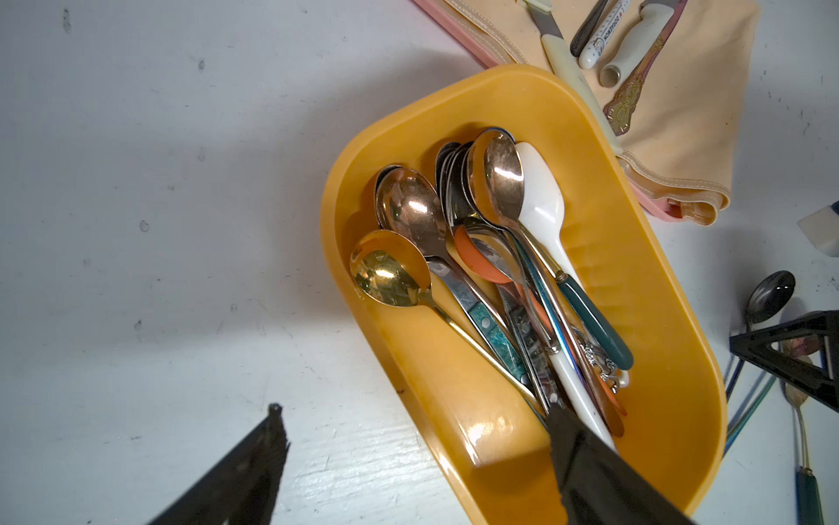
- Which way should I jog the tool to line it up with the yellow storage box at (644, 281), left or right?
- Right.
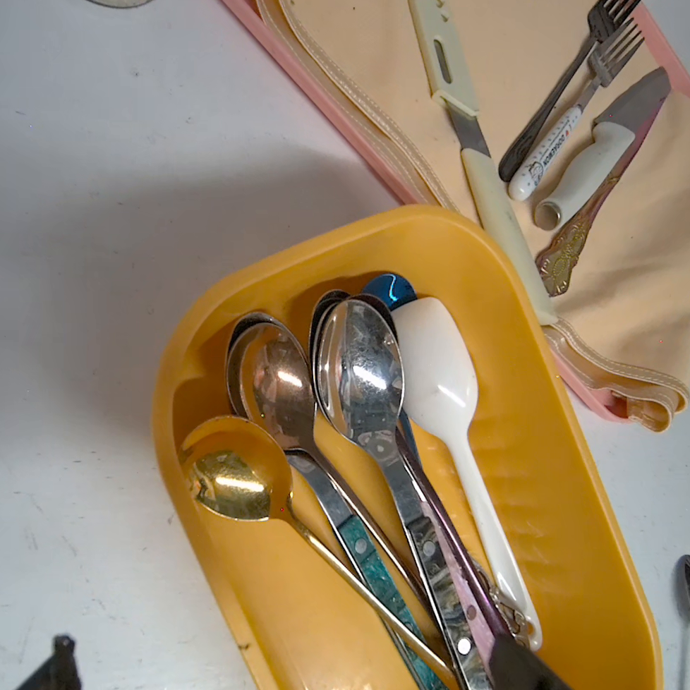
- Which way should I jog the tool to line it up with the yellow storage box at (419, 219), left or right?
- Right.
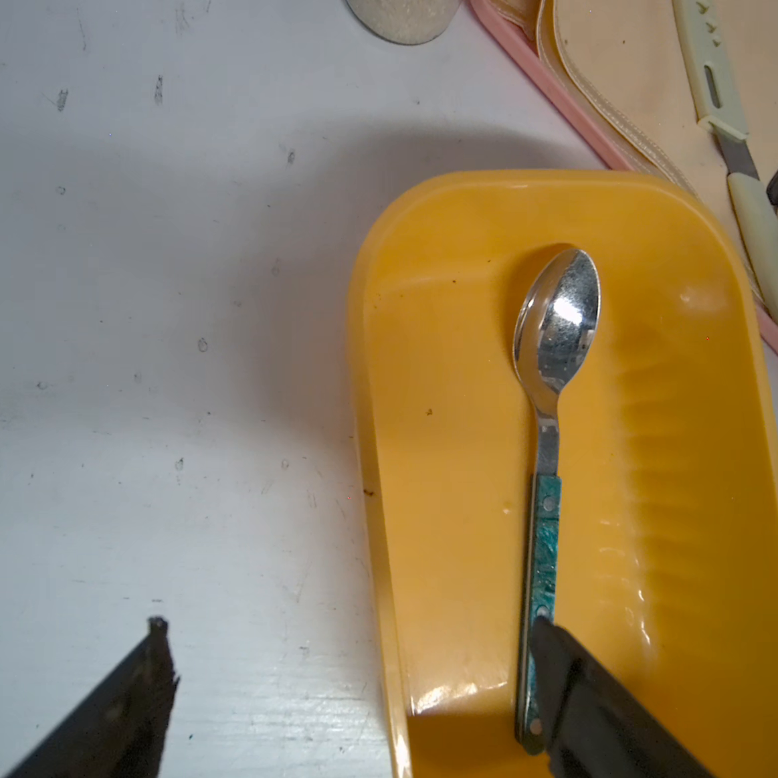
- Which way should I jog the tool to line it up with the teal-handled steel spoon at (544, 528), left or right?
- Right.
